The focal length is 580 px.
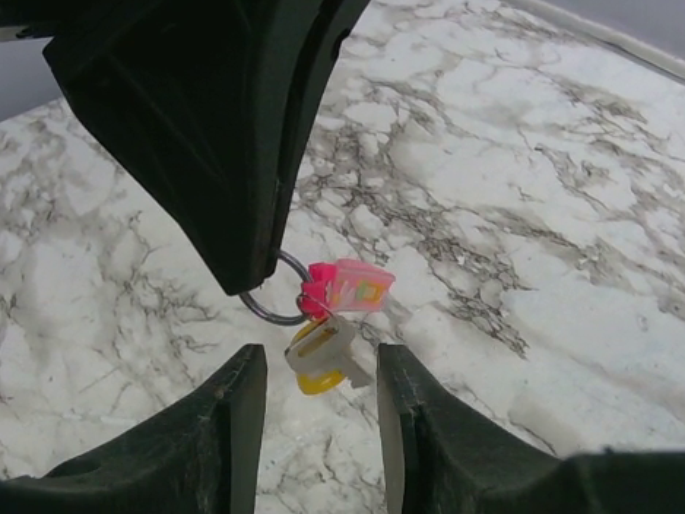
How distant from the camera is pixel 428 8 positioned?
0.694 metres

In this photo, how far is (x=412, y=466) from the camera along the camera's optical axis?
3.30 inches

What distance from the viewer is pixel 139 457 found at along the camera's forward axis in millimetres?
76

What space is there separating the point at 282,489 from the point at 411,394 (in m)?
0.250

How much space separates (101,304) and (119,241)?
0.216 feet

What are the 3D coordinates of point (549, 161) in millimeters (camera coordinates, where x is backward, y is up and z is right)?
(-487, 80, 175)

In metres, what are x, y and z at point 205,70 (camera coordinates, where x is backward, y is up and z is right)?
(-0.149, 0.047, -0.035)

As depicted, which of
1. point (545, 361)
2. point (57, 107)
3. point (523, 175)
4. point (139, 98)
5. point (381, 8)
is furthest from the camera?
point (381, 8)

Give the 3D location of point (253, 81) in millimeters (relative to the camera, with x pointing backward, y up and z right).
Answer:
(-135, 41, -21)

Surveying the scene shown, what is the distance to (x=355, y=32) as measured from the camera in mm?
672

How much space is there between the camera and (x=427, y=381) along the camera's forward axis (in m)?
0.111

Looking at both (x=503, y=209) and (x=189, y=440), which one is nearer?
(x=189, y=440)

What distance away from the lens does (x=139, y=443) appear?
0.271 ft

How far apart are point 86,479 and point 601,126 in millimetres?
535

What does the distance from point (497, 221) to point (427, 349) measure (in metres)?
0.131

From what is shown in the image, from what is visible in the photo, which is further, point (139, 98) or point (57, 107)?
point (57, 107)

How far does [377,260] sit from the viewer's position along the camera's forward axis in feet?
1.423

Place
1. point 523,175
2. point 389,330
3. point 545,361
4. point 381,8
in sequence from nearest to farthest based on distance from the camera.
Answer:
point 545,361
point 389,330
point 523,175
point 381,8

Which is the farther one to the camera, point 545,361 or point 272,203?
point 545,361

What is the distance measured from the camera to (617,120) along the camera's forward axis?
0.515 meters

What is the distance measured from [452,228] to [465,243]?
0.019 m

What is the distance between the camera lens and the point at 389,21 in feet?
2.247

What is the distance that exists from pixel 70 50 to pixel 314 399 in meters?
0.260
